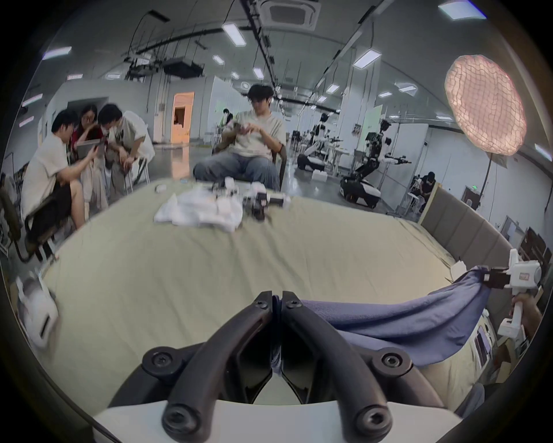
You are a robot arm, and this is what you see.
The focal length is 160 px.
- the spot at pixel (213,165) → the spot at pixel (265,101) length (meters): 0.735
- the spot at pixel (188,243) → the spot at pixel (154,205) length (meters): 0.337
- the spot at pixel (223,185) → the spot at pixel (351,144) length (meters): 5.723
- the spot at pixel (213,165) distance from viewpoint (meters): 0.970
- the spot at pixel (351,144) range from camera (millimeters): 4929
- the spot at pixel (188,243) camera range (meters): 0.445
